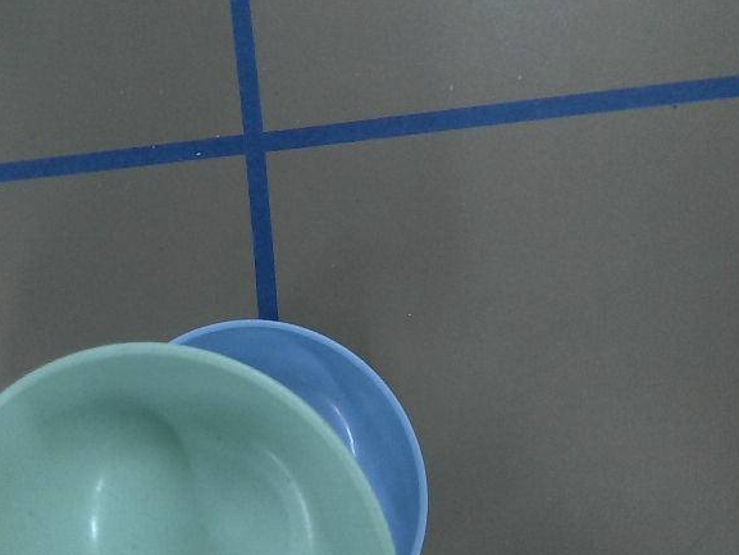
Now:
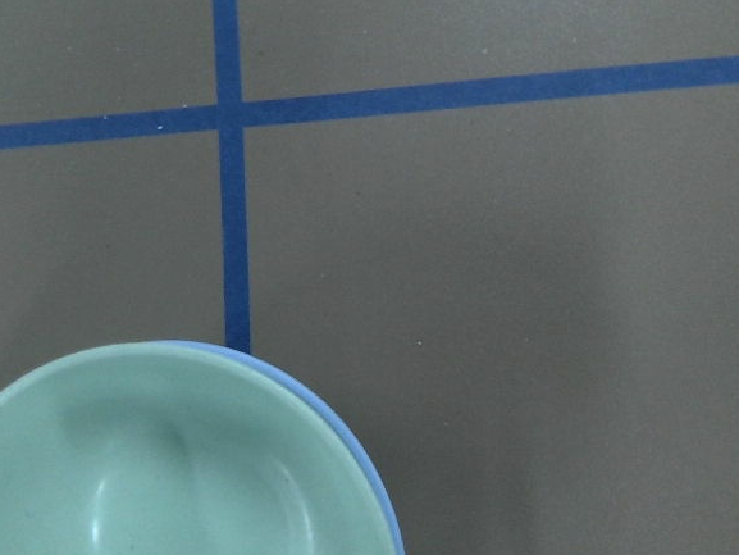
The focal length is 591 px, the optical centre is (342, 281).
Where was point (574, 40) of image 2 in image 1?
[519, 77]
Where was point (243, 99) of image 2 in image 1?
[265, 129]
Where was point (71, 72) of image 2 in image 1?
[123, 111]
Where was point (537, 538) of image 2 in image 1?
[503, 457]
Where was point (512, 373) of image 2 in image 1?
[481, 334]
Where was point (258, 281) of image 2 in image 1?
[282, 272]
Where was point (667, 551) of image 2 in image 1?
[600, 461]
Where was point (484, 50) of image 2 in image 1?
[451, 87]
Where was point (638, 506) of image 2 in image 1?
[577, 429]
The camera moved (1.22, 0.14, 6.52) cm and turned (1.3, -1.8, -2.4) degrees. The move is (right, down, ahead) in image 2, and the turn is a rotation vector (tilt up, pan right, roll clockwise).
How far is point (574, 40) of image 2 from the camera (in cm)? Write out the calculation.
Match in image 1: (519, 77)
Lens distortion: small
Without the rotation = (519, 77) rotated by (-1.3, 1.8, 2.4) degrees = (546, 98)
Shift in y = 98 - 40 = 58 px
Pixels from centre = 98 - 281 = -183 px
Depth = (focal length * move down - pixels from centre * move ahead) / shift = (591 * 0.14 - (-183) * 6.52) / 58 = (82.74 - (-1193.16)) / 58 = 1275.9 / 58 = 22.0 cm
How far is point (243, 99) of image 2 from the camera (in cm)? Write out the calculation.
Match in image 1: (265, 129)
Lens distortion: small
Without the rotation = (265, 129) rotated by (-1.3, 1.8, 2.4) degrees = (290, 141)
Shift in x = 290 - 243 = 47 px
Pixels from centre = 290 - 342 = -52 px
Depth = (focal length * move right - pixels from centre * move ahead) / shift = (591 * 1.22 - (-52) * 6.52) / 47 = (721.02 - (-339.04)) / 47 = 1060.06 / 47 = 22.6 cm
